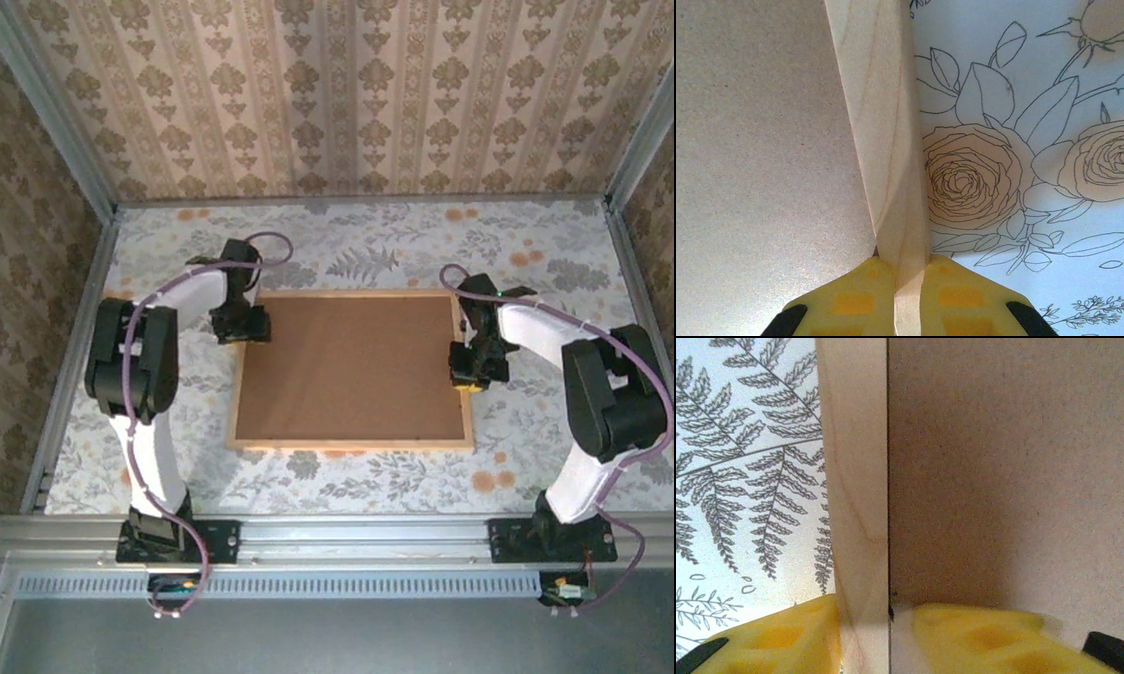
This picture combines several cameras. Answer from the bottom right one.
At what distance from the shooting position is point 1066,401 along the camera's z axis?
0.252 feet

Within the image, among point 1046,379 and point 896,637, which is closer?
point 1046,379

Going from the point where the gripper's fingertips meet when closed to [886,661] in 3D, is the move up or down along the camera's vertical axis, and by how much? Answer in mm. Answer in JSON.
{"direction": "down", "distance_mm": 18}

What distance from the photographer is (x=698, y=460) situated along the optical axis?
79mm

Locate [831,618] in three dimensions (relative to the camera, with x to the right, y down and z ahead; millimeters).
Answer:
(-20, 32, 77)

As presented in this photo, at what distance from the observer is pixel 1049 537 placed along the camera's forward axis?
0.091 metres

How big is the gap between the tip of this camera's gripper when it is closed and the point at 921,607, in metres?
0.005

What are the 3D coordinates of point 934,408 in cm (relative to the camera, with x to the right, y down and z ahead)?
(0.9, -2.8, 7.7)

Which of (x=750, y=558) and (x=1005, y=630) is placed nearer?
(x=1005, y=630)

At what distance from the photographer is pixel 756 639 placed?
65 mm

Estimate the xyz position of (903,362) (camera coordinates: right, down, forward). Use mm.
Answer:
(0, -39, 73)

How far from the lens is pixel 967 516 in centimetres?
8.7

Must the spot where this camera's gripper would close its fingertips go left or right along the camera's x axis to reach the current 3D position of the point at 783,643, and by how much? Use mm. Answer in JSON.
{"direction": "left", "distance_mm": 34}

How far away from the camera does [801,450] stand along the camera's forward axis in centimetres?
7.9

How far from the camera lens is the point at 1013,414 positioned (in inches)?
3.05

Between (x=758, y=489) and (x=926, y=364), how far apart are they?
0.200 ft

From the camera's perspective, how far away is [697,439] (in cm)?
7.7

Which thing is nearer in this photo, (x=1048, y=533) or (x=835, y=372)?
(x=835, y=372)

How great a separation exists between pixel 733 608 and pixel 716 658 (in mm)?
46

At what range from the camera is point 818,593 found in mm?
96

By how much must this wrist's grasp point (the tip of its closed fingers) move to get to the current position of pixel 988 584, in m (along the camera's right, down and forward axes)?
(0.029, -0.007, 0.002)

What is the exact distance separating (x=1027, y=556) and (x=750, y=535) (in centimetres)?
9.3

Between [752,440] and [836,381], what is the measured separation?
1.25 inches

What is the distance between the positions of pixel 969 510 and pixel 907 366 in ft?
0.150

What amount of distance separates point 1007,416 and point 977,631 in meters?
0.061
